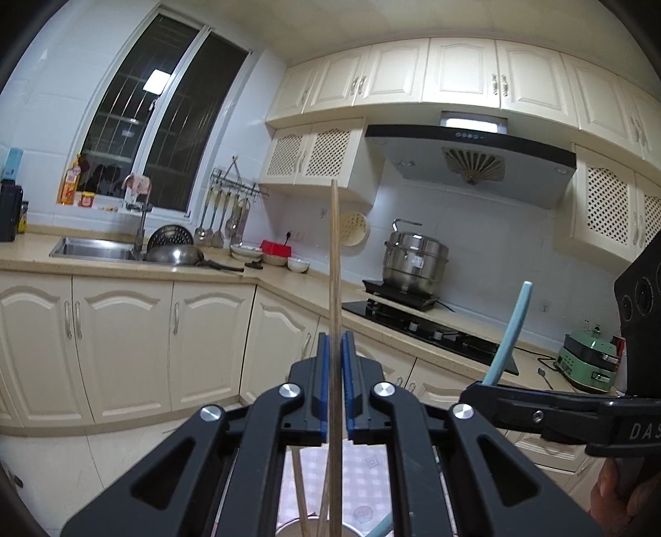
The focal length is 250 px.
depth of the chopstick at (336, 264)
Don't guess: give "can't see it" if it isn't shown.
approximately 0.150 metres
